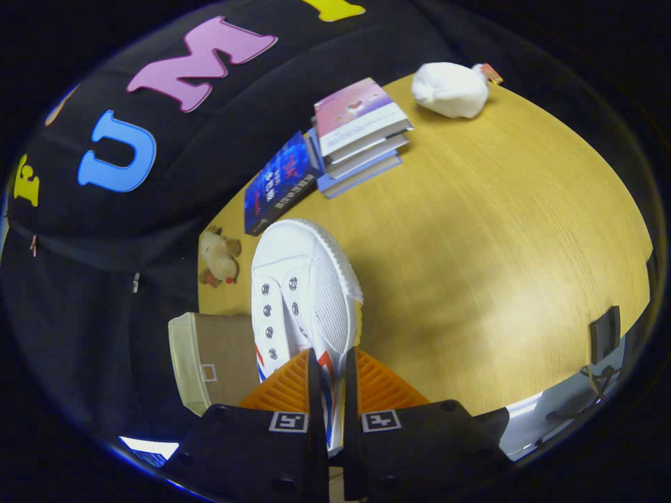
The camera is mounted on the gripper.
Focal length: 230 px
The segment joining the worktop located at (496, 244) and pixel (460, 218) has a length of 2.6 inches.
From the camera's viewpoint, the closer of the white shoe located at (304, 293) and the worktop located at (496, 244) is the white shoe.
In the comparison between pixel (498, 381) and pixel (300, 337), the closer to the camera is pixel (300, 337).
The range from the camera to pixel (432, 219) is 12.4 inches.
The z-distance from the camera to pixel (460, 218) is 11.3 inches.
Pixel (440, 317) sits 10.7 inches from the camera.
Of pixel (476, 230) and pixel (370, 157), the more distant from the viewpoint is pixel (370, 157).
